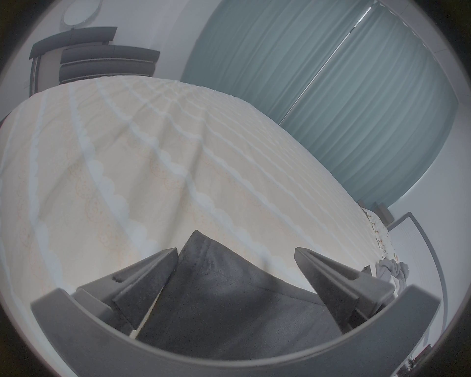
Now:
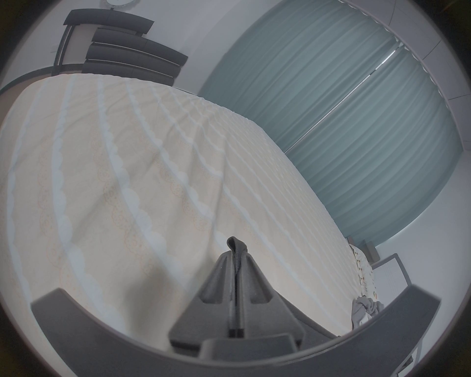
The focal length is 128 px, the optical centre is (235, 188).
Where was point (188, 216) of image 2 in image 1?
[158, 177]
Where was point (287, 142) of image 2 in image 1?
[279, 113]
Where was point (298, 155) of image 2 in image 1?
[293, 125]
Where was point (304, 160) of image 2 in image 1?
[300, 129]
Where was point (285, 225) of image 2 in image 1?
[287, 185]
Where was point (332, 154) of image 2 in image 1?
[327, 118]
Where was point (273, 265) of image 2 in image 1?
[279, 228]
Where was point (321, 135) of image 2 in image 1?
[312, 101]
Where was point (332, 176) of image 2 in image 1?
[332, 140]
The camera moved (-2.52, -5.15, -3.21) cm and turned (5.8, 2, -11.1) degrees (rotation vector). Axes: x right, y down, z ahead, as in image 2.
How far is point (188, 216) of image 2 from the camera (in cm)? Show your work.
In image 1: (158, 177)
Lens distortion: too large to triangulate
Estimated depth ≈ 15.6 cm
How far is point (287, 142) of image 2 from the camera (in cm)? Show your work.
In image 1: (279, 113)
Lens distortion: too large to triangulate
Estimated depth ≈ 134.8 cm
